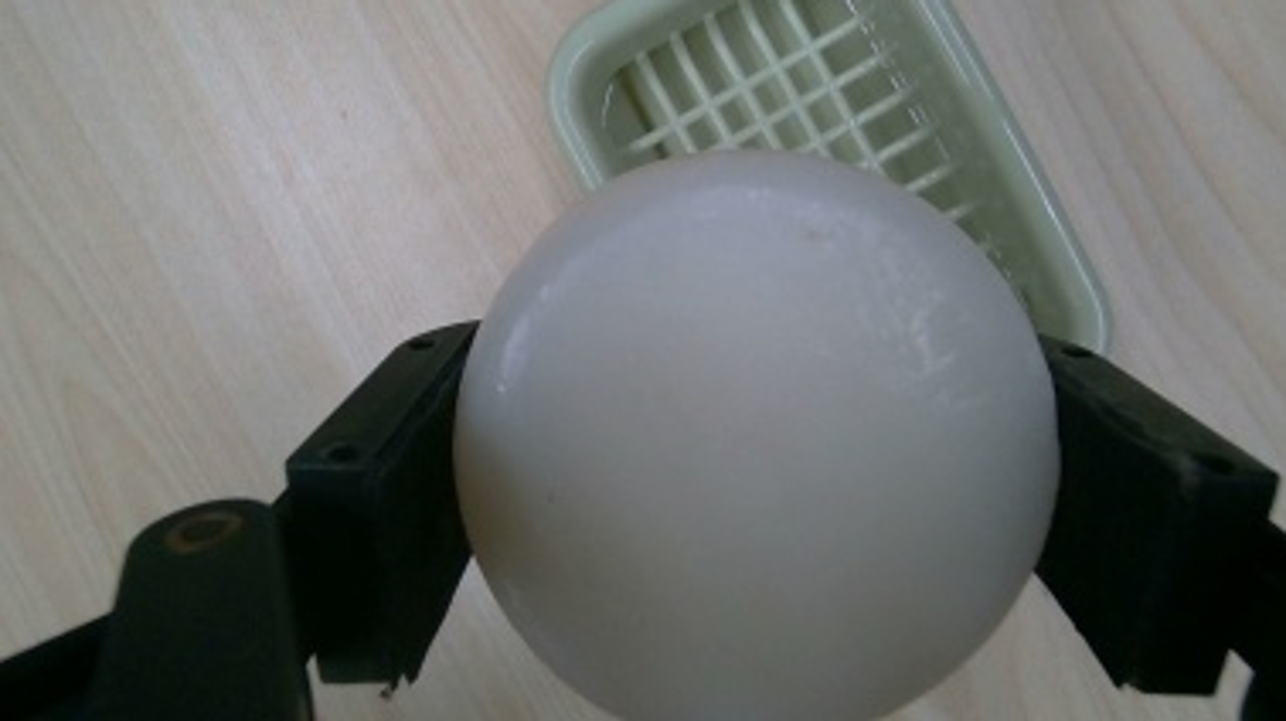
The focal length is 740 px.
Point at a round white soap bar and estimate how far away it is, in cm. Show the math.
Location: (756, 457)
Edge pixels: (457, 437), (1052, 437)
Apparent size = 1052 - 457 = 595 px
Physical size ~ 6.2 cm
Depth = focal length * physical size / apparent size = 740 * 6.2 / 595 = 7.7 cm
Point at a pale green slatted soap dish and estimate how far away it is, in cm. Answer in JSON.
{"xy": [790, 49], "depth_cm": 16.6}
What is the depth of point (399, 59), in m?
0.187
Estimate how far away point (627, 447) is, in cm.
7.1
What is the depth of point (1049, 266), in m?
0.152
